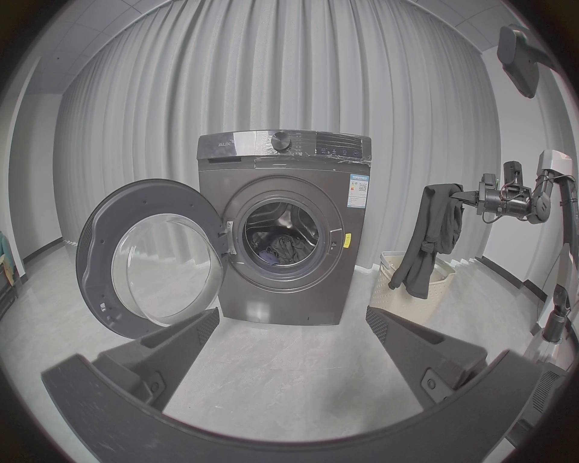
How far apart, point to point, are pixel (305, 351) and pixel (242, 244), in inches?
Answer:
Around 21.4 inches.
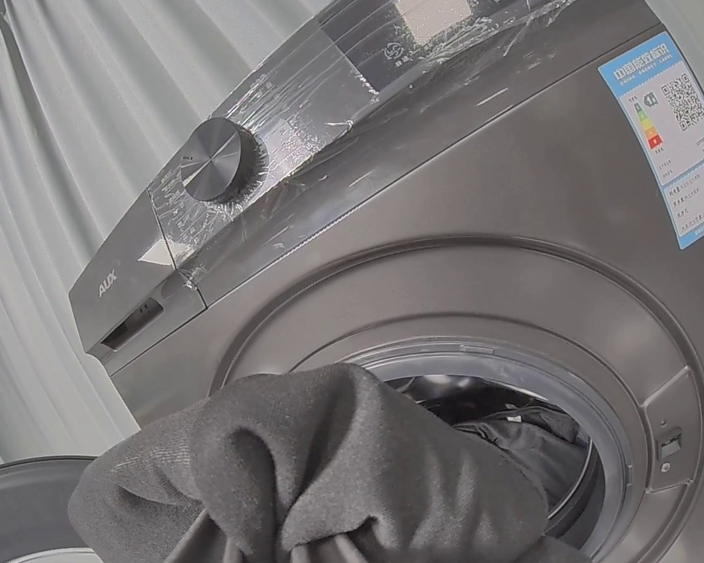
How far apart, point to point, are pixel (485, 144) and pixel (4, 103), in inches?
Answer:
Around 81.6 inches.
